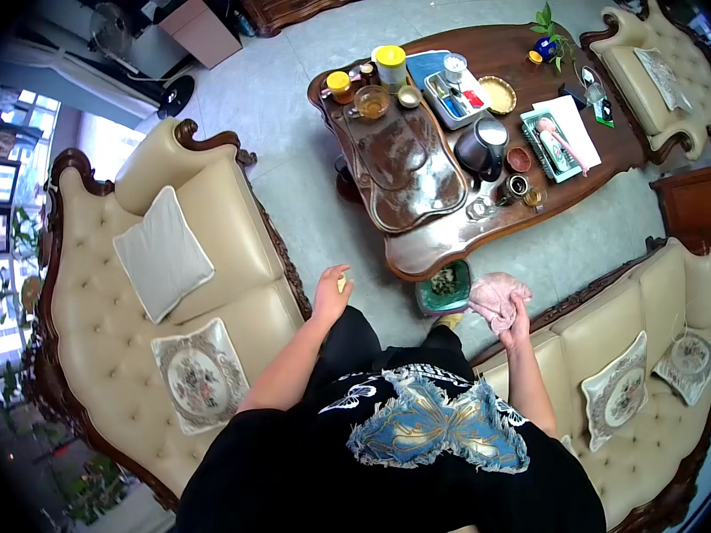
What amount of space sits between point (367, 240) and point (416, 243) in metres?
0.515

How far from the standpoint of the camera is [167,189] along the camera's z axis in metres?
0.897

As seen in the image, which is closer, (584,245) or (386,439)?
(386,439)

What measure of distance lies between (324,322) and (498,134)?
2.169ft

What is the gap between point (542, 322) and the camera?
105.8 cm

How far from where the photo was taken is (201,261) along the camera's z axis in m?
0.936

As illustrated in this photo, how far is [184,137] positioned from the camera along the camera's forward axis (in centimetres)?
82.5

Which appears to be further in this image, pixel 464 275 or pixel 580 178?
pixel 464 275

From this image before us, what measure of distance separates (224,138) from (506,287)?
1.217 meters

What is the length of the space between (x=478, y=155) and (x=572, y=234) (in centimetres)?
97.1

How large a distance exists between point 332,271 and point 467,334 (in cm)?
105.5

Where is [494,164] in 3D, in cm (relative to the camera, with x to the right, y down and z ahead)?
(37.7, -27.8, 63.7)

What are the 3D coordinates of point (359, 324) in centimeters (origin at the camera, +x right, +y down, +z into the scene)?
(1.4, 19.6, 91.7)

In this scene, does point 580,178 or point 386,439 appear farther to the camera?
point 580,178

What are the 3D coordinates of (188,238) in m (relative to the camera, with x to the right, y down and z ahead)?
(-0.653, -0.106, 0.920)

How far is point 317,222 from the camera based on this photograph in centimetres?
140.9

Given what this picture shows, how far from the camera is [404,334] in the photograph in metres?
1.346

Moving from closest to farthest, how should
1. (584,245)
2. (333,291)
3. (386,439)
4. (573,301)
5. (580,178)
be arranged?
1. (386,439)
2. (333,291)
3. (580,178)
4. (573,301)
5. (584,245)

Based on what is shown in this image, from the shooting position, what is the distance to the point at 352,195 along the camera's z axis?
1183 mm

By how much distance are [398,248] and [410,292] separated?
558 millimetres

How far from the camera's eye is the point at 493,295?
56.7cm

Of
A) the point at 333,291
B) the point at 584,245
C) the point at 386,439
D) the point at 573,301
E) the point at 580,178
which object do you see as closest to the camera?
the point at 386,439

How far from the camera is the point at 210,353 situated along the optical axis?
892mm
